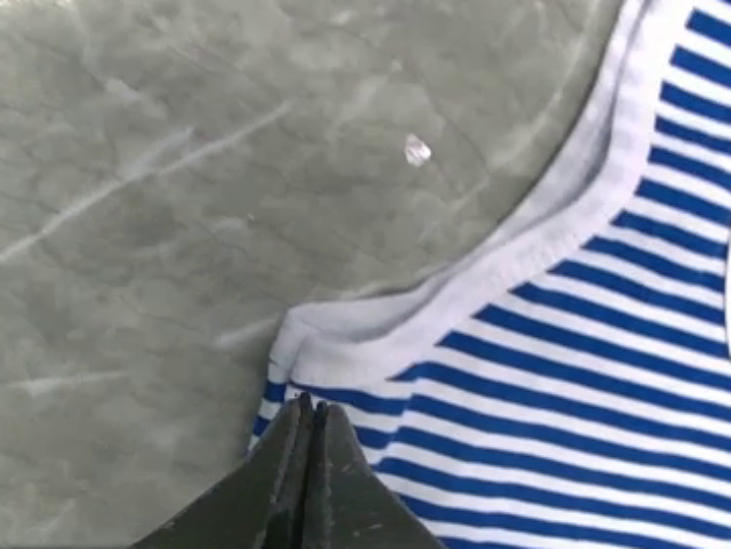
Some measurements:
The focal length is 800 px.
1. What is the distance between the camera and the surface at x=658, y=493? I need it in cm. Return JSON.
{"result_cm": 25.3}
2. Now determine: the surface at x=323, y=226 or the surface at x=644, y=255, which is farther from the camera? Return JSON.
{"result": "surface at x=644, y=255"}
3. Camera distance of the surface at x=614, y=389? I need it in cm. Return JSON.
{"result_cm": 23.5}
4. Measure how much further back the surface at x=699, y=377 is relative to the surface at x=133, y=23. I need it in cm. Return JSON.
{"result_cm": 8.0}
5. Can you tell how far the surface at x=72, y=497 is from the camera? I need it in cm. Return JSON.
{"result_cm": 18.5}
